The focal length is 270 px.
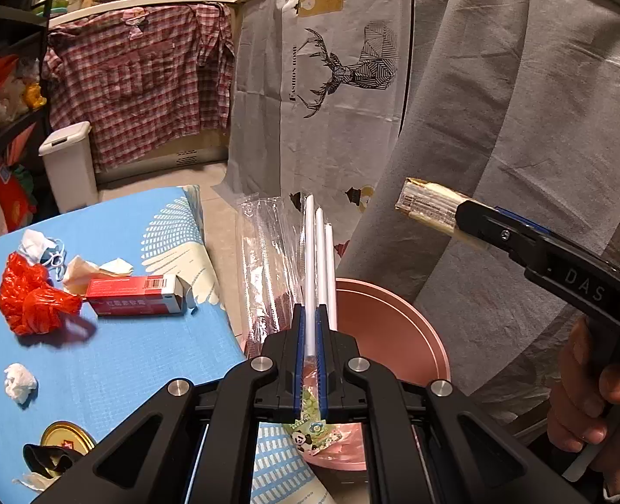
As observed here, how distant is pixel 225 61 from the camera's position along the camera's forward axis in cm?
84.0

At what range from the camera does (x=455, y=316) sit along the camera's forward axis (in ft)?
1.130

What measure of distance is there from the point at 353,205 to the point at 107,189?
1087 millimetres

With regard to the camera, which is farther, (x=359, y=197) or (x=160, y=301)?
(x=359, y=197)

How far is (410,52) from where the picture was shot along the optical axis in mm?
290

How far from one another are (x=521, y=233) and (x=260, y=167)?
78.0 centimetres

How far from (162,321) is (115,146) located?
39.28 inches

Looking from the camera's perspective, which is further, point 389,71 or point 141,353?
point 389,71

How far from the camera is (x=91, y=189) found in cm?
73.1

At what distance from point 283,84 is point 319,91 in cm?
12.8

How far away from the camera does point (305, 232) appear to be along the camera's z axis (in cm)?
16.9

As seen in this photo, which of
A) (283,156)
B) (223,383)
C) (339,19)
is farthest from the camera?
(283,156)

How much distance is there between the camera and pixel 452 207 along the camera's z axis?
14.8 cm

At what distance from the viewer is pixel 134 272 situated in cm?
27.0

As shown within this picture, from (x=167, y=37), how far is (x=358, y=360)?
46.33 inches

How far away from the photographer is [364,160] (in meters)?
0.439

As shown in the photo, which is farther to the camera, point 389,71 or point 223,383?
point 389,71

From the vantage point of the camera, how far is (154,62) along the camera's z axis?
706 millimetres

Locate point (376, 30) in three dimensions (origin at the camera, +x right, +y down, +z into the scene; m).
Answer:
(0.102, -0.342, 0.298)

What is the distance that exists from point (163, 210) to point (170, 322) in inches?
8.37

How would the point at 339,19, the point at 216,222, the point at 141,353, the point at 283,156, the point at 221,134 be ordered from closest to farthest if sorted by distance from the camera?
1. the point at 141,353
2. the point at 339,19
3. the point at 283,156
4. the point at 216,222
5. the point at 221,134

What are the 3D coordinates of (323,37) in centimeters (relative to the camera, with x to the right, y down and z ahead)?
(2.4, -37.6, 35.9)

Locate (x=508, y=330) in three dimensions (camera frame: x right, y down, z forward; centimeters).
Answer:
(24.9, 10.0, 25.6)
